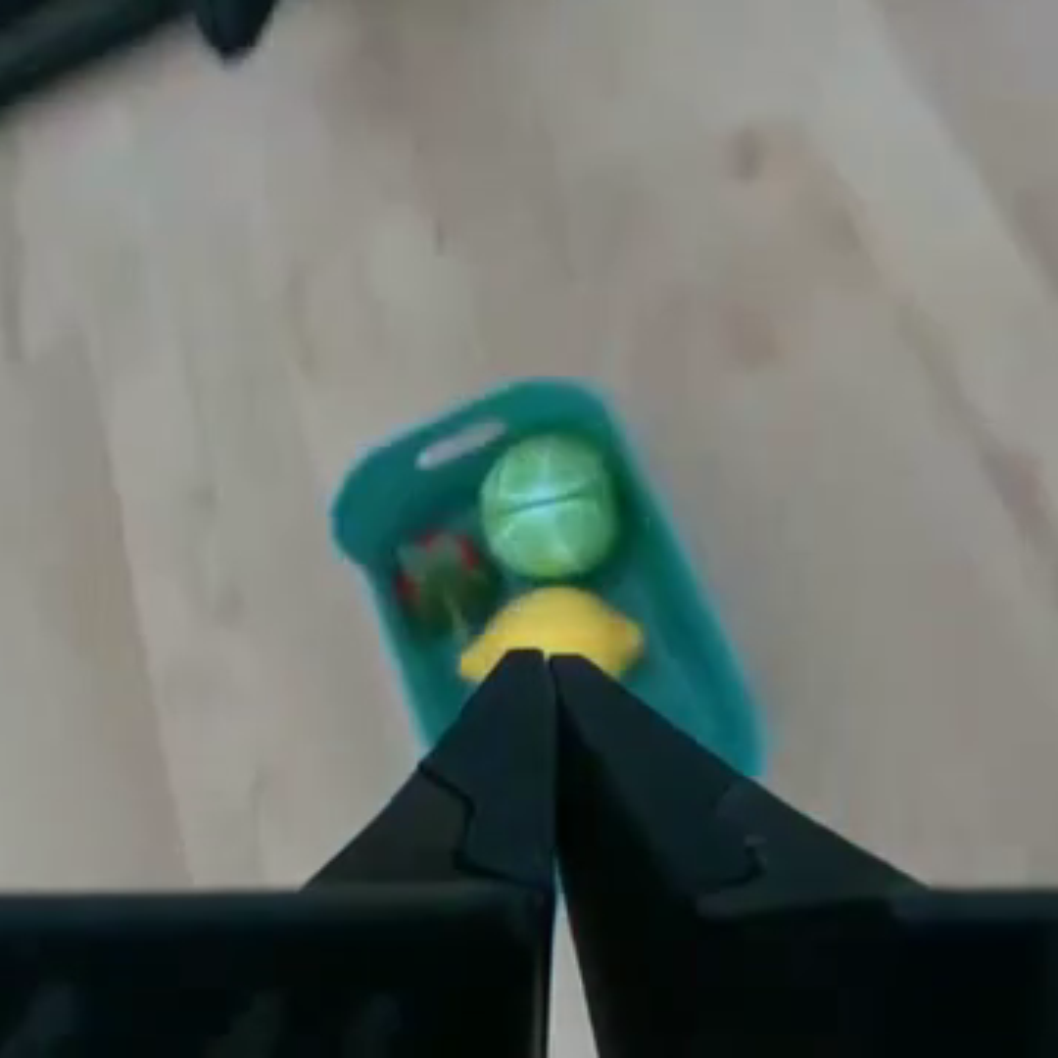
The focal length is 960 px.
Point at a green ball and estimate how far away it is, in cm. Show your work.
Location: (551, 495)
Edge pixels: (549, 436), (549, 577)
Apparent size = 577 - 436 = 141 px
Real size ≈ 4.8 cm
Depth = focal length × real size / apparent size = 960 × 4.8 / 141 = 32.7 cm
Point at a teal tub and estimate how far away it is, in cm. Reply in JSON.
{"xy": [412, 483], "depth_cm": 34.0}
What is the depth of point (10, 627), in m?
0.419
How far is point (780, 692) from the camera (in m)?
0.325
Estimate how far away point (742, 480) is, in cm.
34.9
